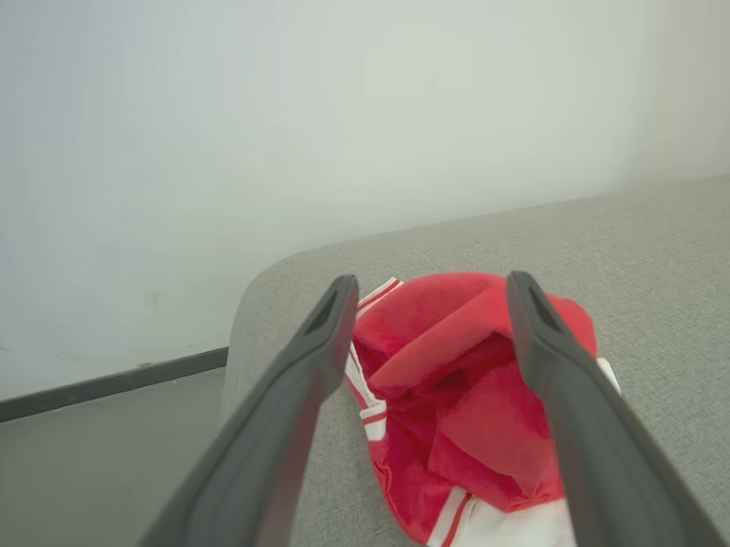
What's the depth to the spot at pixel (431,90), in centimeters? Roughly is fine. 60
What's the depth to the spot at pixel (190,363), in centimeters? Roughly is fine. 79
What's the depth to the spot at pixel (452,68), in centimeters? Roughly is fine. 59
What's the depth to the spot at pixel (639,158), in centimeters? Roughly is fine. 76
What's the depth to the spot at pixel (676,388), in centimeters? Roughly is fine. 24
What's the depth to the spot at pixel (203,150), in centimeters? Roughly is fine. 59
